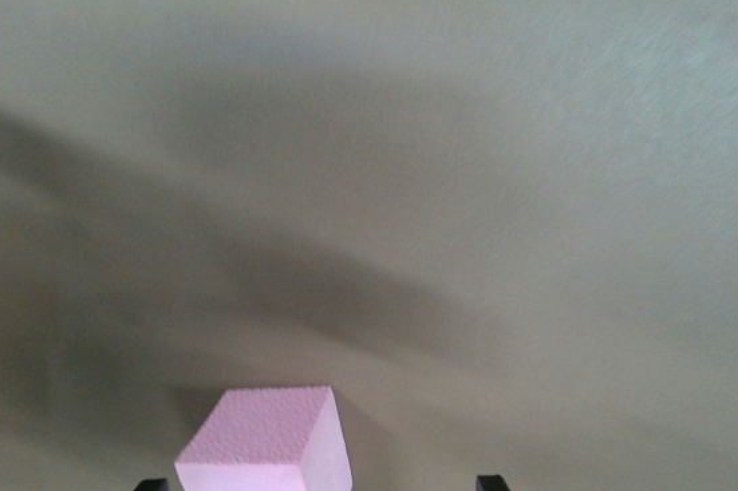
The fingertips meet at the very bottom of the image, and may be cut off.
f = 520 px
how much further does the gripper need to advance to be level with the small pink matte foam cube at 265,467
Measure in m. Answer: 0.053m in the pointing direction.
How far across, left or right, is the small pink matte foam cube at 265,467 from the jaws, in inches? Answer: Maybe 1.1in left.
